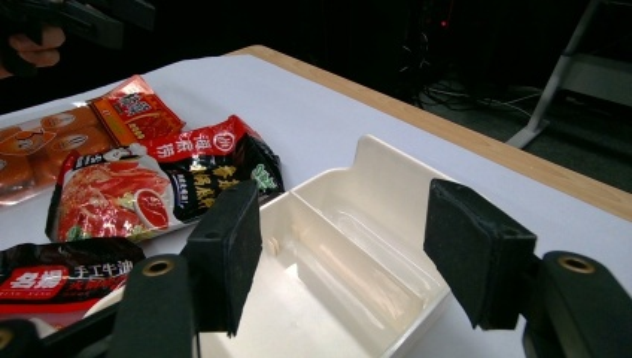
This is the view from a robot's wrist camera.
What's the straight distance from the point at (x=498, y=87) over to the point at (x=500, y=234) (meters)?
2.153 meters
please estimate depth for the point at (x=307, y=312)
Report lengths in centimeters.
23.9 centimeters
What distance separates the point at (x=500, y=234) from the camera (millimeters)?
67 millimeters
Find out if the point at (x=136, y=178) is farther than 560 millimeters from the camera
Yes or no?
no
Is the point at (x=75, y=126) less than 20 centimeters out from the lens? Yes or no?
no
